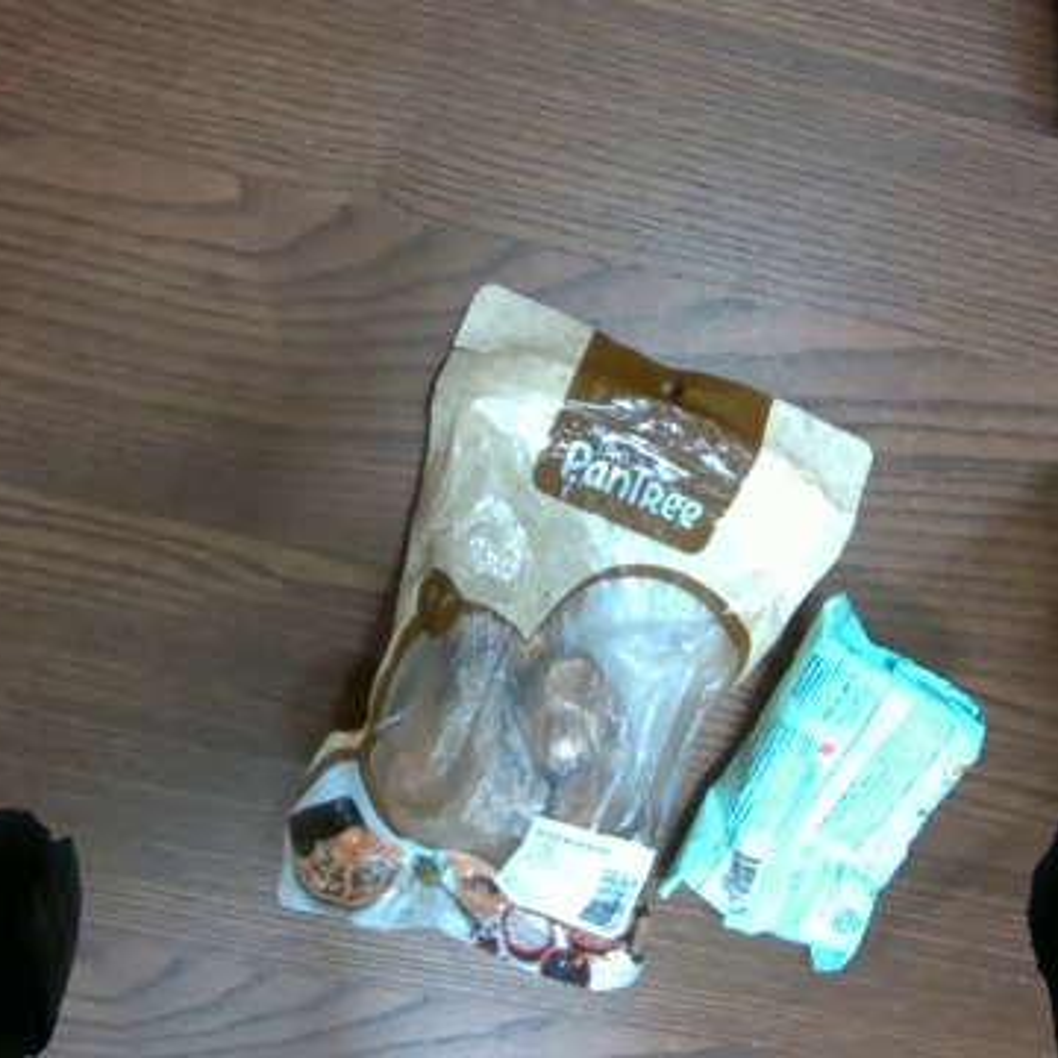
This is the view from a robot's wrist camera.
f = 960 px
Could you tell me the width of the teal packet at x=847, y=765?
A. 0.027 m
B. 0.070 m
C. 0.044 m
B
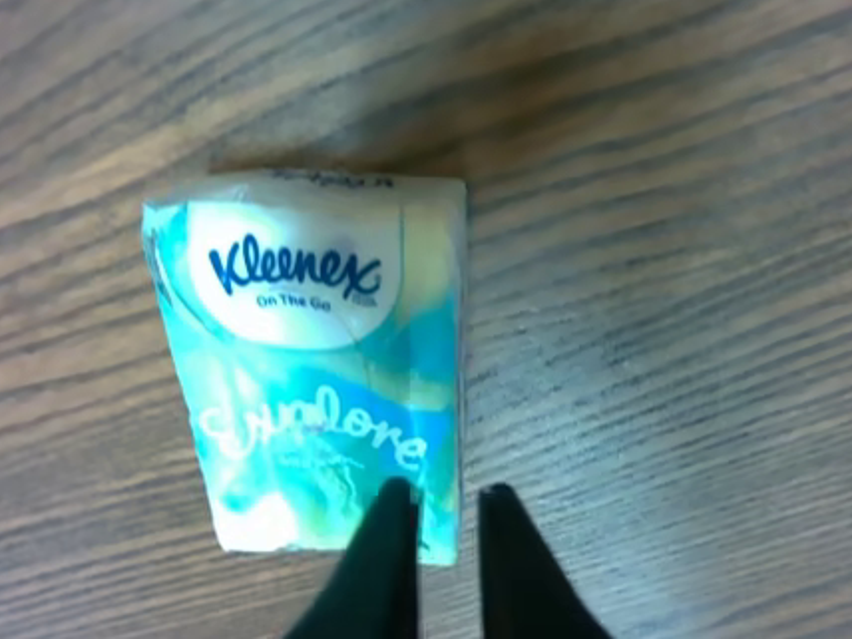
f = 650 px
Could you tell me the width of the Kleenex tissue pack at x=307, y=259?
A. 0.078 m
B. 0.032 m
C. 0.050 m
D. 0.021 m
C
